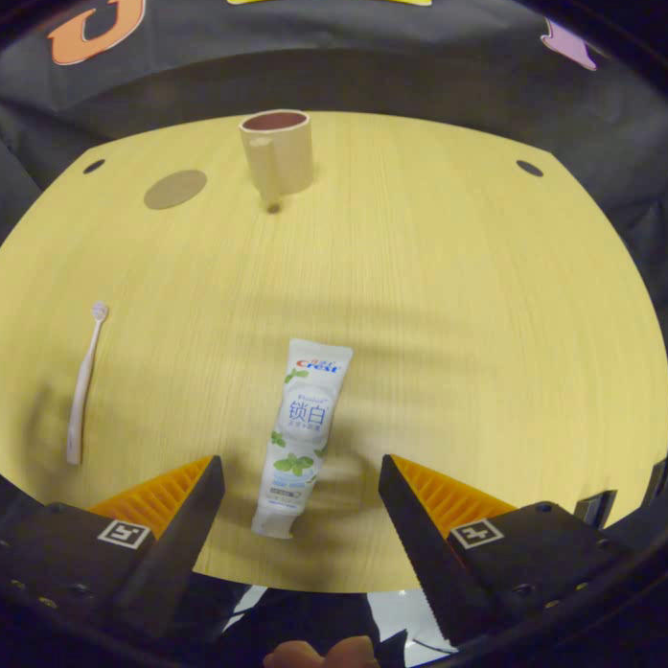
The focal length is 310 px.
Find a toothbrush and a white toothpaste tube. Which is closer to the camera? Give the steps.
Toothbrush: pixel (82, 385), depth: about 22.6 cm
White toothpaste tube: pixel (298, 428), depth: about 19.0 cm
Depths: 19.0 < 22.6
Answer: white toothpaste tube
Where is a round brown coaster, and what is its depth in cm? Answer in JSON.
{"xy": [174, 188], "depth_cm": 35.2}
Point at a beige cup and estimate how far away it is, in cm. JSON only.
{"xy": [278, 150], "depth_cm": 27.7}
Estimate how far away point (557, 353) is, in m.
0.213
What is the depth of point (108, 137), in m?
0.486
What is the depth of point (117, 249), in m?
0.308
